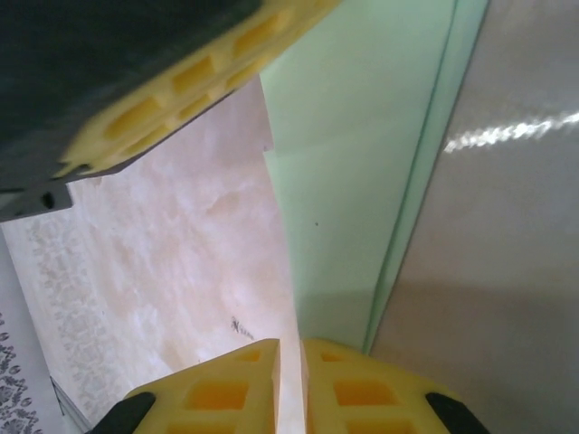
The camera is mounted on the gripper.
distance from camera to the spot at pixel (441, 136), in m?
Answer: 0.065 meters
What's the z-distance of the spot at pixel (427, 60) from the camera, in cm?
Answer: 6.3 centimeters
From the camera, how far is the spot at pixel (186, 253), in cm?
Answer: 14.4 centimeters
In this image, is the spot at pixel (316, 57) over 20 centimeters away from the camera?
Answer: No
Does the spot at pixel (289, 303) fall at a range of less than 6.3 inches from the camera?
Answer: Yes
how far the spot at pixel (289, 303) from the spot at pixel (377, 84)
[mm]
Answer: 66 millimeters
